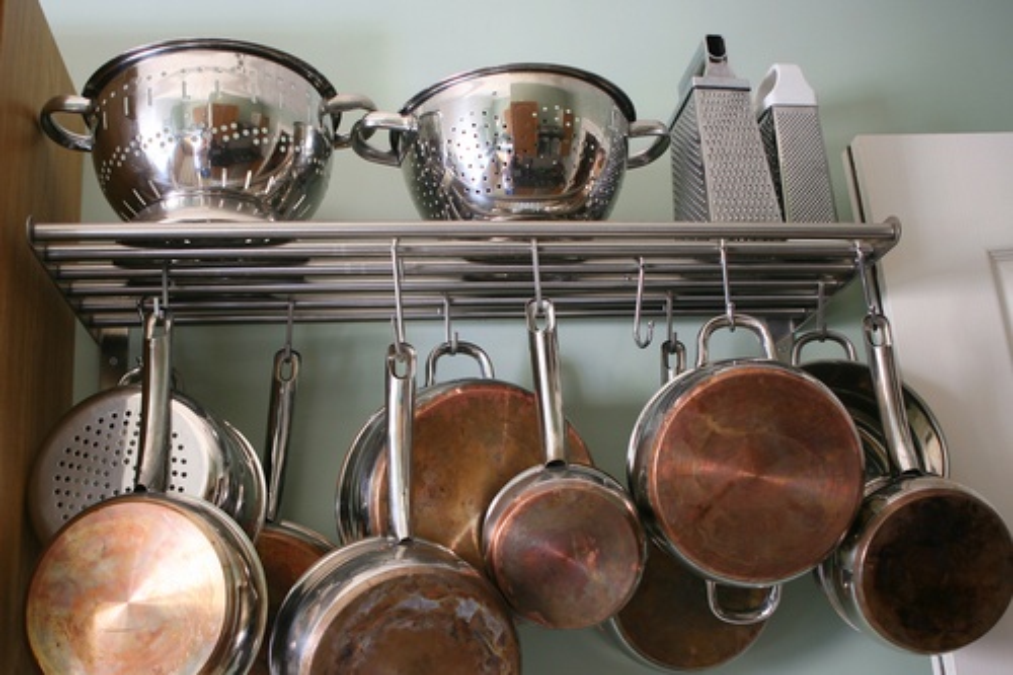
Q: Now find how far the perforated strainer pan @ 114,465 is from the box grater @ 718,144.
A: Between the box grater @ 718,144 and the perforated strainer pan @ 114,465, the distance is 0.77m.
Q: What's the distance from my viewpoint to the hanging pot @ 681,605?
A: The depth at the hanging pot @ 681,605 is 1.89m.
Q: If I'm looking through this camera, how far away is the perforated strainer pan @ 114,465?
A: In camera coordinates, the perforated strainer pan @ 114,465 has a depth of 1.78m.
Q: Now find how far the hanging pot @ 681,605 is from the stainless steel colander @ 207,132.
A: As the crow flies, the stainless steel colander @ 207,132 to the hanging pot @ 681,605 is 0.75m.
